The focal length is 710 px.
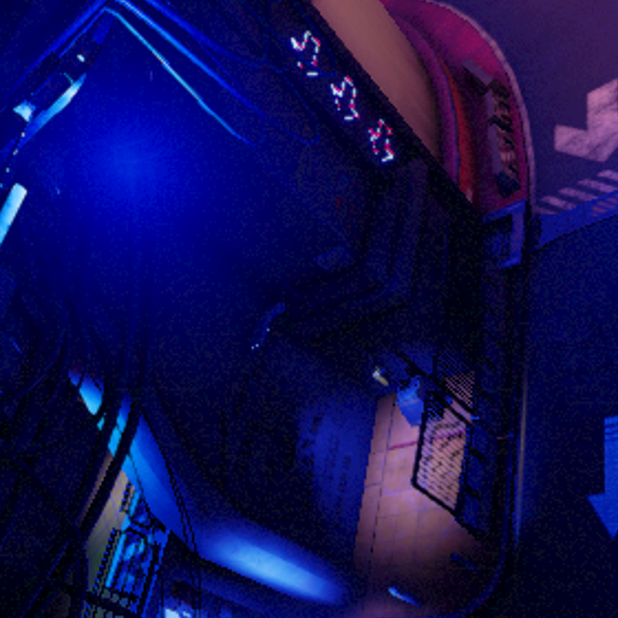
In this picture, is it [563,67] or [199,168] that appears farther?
[563,67]

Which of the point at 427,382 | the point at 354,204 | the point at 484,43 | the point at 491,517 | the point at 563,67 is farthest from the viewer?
the point at 484,43

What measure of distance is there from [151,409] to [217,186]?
5.11 meters

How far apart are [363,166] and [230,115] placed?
4.62 meters

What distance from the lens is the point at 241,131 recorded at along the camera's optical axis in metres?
15.2

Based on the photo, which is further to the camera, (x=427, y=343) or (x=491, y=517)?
(x=427, y=343)

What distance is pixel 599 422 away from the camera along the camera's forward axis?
1555 cm

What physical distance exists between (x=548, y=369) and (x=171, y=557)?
33.8 feet

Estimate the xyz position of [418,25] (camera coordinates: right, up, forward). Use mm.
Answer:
(4943, 12025, 33805)

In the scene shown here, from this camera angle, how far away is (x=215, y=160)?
51.7 ft

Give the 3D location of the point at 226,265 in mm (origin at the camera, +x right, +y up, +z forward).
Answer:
(-1990, 902, 18127)

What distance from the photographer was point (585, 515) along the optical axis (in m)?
14.4

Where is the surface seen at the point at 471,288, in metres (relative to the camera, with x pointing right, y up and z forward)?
(4.25, 0.43, 18.55)

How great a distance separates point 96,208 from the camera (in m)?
12.0

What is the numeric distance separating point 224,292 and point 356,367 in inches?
179

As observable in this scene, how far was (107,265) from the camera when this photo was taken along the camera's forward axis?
1552 cm

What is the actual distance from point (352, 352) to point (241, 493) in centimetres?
536

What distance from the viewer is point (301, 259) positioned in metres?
17.6

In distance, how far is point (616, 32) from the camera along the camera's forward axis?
2367 cm

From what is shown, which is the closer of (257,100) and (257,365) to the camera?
(257,100)

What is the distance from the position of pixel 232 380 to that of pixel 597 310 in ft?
30.2

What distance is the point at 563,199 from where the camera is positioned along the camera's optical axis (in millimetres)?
20815

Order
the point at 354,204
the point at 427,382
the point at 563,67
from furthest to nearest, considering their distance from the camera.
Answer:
the point at 563,67, the point at 427,382, the point at 354,204
